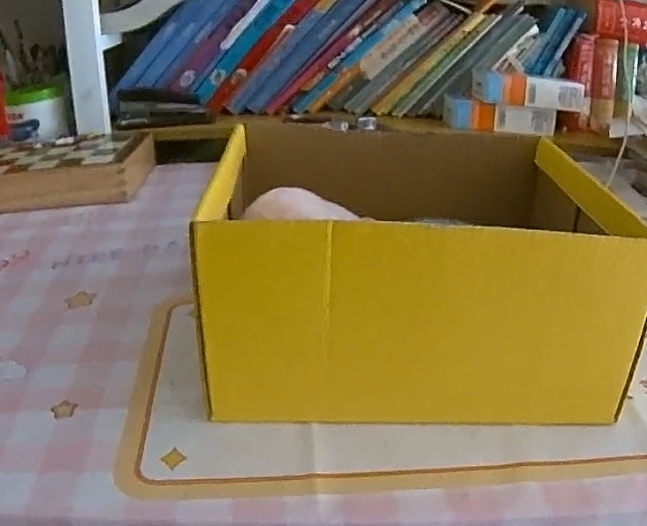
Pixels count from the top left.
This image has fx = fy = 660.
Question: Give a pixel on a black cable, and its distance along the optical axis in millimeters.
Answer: This image doesn't seem to have a black cable in it.

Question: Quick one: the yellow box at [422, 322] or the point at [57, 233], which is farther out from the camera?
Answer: the point at [57, 233]

